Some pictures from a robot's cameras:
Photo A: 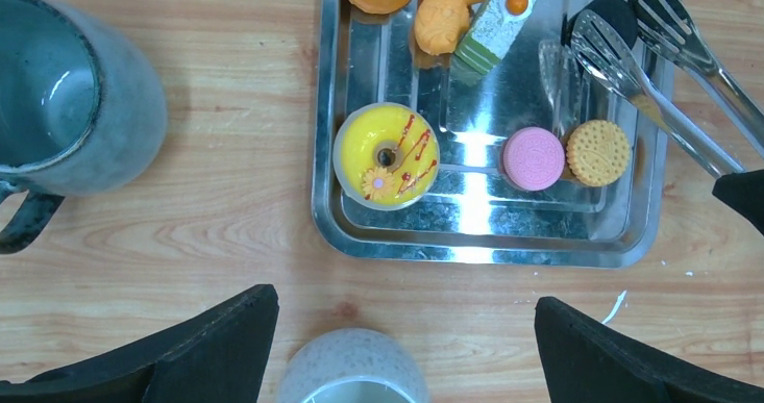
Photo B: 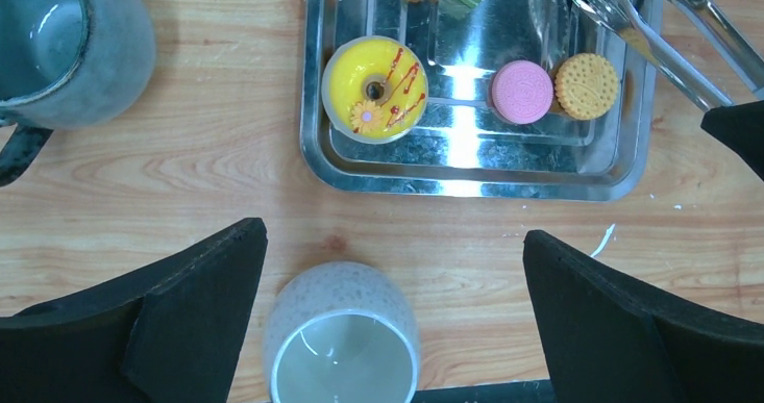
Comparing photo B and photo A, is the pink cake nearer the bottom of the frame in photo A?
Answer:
yes
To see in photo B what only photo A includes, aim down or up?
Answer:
up
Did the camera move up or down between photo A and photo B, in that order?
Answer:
down
